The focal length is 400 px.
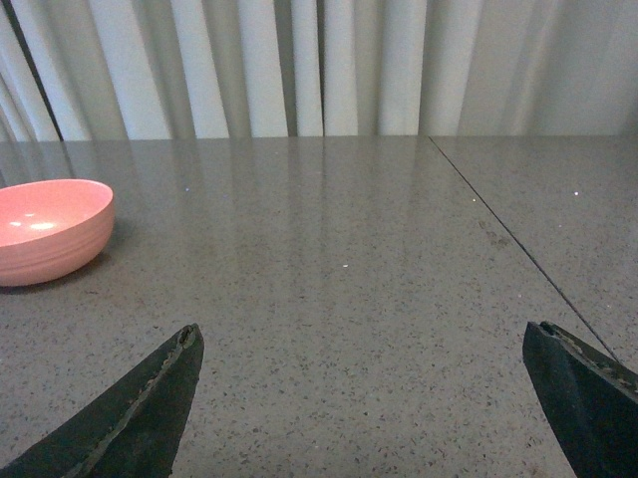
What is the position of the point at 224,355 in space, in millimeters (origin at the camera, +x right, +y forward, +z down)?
(-63, 265, 75)

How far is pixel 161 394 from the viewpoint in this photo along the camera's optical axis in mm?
79

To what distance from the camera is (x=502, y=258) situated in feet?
1.20

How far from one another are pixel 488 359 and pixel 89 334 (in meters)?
0.28

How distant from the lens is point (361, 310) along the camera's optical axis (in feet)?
1.00

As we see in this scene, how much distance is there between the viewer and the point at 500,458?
0.20 meters

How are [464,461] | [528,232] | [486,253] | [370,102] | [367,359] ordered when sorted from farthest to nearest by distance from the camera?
[370,102] > [528,232] > [486,253] > [367,359] > [464,461]

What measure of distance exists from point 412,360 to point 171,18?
66.6 cm

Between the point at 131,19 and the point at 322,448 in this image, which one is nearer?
the point at 322,448

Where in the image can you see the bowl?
[45, 228]

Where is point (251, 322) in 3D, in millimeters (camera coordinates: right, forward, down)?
(-50, 293, 58)

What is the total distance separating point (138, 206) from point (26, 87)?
1.376 feet

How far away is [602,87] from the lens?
69.6cm

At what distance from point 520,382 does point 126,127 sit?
744 millimetres

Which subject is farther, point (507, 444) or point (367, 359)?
point (367, 359)

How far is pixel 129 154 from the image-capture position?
2.099ft

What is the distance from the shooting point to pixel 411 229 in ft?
1.36

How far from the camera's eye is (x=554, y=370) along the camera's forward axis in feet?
0.29
